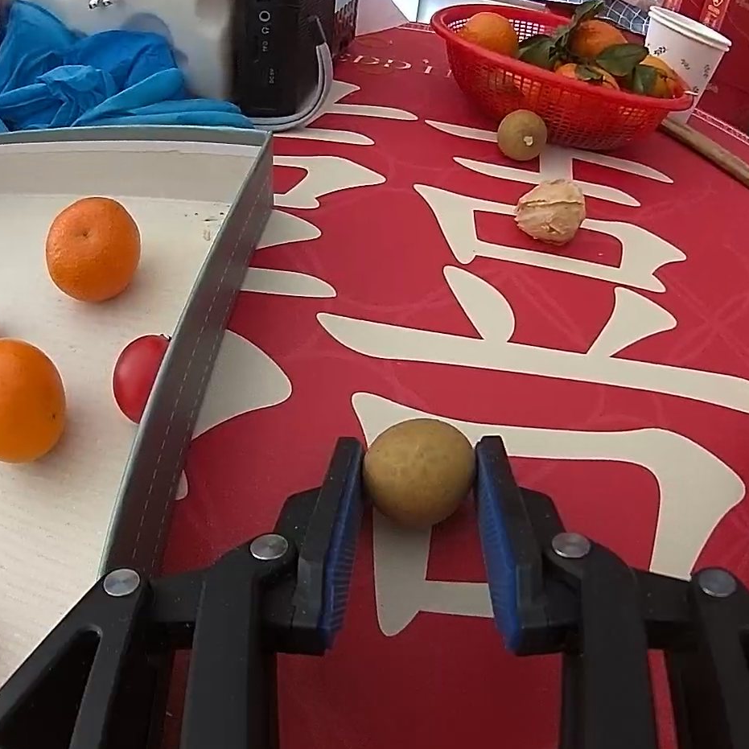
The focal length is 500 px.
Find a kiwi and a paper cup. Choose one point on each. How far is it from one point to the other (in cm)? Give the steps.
Kiwi: at (417, 467), depth: about 10.5 cm
Paper cup: at (676, 39), depth: about 28.3 cm
Offset in the image plane: about 31.3 cm
Depth offset = 28.3 - 10.5 = 17.8 cm
Distance = sqrt(offset in the image plane^2 + depth offset^2) = sqrt(31.3^2 + 17.8^2) = 36.0 cm
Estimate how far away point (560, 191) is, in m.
0.189
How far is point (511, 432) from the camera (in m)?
0.143
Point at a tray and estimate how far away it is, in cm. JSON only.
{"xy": [171, 177], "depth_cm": 18.1}
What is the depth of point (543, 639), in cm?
6.4
